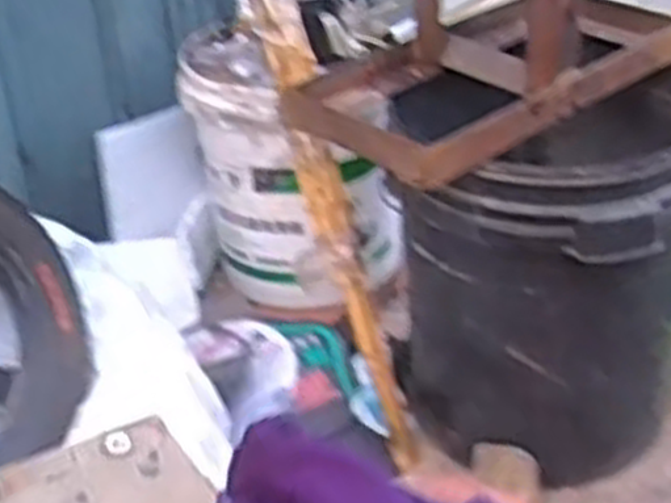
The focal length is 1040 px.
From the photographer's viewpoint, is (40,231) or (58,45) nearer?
(40,231)

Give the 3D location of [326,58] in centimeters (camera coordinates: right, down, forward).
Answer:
(-1.1, -25.0, 133.3)

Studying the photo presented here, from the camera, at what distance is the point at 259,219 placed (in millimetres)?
1365

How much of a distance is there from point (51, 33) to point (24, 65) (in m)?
0.056

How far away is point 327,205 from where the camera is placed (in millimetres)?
1164

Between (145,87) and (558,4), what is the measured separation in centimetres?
64.8

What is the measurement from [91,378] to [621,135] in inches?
26.09

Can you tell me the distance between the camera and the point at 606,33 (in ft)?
3.982

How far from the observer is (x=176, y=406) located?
106.9 cm

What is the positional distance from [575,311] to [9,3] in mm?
761

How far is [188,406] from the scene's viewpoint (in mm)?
1074

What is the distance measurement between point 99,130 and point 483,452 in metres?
0.648

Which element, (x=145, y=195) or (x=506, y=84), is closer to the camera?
(x=506, y=84)

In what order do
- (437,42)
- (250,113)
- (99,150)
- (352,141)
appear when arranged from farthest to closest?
(99,150) → (250,113) → (437,42) → (352,141)

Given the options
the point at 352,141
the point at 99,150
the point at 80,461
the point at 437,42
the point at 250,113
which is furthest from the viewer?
the point at 99,150

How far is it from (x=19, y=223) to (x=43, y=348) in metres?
0.127

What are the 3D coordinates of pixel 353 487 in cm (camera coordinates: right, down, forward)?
(0.6, 7.3, 33.1)

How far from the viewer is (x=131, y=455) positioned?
0.398 m

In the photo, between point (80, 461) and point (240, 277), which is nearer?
point (80, 461)

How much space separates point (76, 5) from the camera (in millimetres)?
1330

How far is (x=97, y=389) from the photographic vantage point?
107.1 cm

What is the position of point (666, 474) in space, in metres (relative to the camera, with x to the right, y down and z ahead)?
(0.390, 0.262, 1.231)

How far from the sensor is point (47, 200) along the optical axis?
136.3 centimetres
